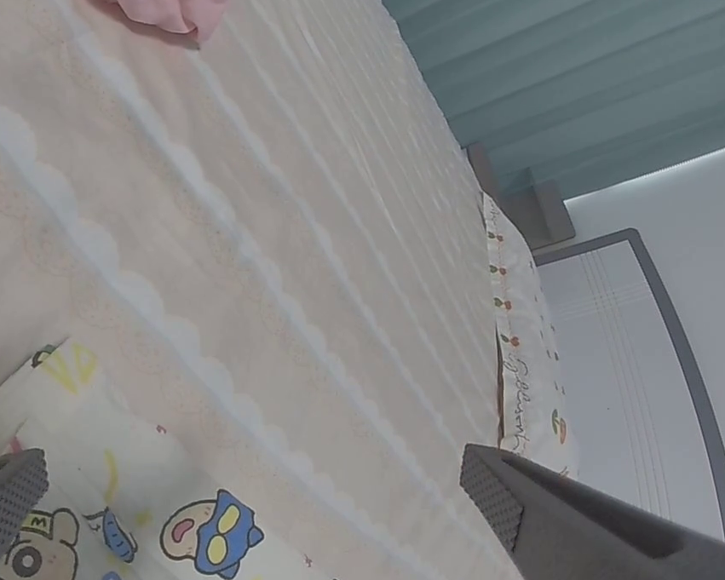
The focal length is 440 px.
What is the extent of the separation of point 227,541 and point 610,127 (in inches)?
71.16

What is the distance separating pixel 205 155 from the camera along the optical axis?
234mm

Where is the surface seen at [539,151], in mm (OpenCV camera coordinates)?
(693, -508, 1637)

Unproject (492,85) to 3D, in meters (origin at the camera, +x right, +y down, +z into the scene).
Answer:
(0.479, -0.691, 1.458)

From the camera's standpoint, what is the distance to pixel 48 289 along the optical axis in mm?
134

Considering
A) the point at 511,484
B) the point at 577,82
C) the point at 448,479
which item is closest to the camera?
the point at 511,484

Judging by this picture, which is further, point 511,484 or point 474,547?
point 474,547

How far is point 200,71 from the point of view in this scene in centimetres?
24.7

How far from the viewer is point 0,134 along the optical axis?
0.402ft

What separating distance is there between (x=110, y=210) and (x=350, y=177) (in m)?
0.286

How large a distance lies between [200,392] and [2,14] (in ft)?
0.646

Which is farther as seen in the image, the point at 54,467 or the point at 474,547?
the point at 474,547

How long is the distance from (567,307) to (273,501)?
4.296 feet

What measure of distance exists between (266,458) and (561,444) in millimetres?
741

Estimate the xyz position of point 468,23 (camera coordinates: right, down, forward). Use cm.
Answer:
(38.4, -84.6, 130.7)

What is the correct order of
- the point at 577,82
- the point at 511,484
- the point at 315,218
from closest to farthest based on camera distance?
1. the point at 511,484
2. the point at 315,218
3. the point at 577,82

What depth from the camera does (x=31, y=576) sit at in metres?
0.090

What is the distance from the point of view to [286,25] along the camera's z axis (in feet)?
1.287

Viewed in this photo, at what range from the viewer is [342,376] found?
0.320 m

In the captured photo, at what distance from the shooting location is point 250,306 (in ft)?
0.792

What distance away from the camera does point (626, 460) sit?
978mm

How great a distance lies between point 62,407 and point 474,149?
172.3 centimetres

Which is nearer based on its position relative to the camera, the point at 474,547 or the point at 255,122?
the point at 255,122
